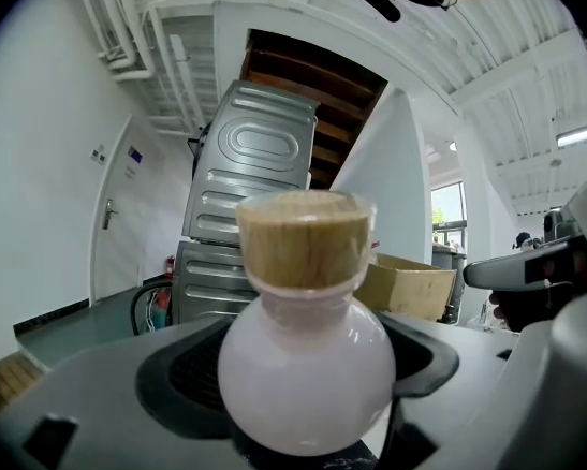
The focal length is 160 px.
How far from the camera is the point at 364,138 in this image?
154.2 centimetres

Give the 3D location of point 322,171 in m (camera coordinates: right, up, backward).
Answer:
(0.357, 0.803, -1.927)

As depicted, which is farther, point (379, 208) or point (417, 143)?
point (379, 208)

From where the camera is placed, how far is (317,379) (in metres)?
0.06

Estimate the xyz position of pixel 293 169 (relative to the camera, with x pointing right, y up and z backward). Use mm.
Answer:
(-2, 288, -676)

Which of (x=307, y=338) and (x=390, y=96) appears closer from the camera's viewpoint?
(x=307, y=338)

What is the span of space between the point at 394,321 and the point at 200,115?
96.68 inches

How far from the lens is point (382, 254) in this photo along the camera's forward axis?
1097mm

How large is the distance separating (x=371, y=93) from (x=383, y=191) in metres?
0.95

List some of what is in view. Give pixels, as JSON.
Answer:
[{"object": "pale round bottle", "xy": [307, 373]}]

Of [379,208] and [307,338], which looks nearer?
[307,338]

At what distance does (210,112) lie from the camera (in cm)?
179.1

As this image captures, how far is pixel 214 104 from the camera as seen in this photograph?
1663 millimetres

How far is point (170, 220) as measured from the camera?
252.3 centimetres

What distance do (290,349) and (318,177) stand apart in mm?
2019

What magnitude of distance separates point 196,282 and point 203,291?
0.131ft

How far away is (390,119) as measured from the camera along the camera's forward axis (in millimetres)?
1182

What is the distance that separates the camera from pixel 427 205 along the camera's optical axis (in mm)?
861
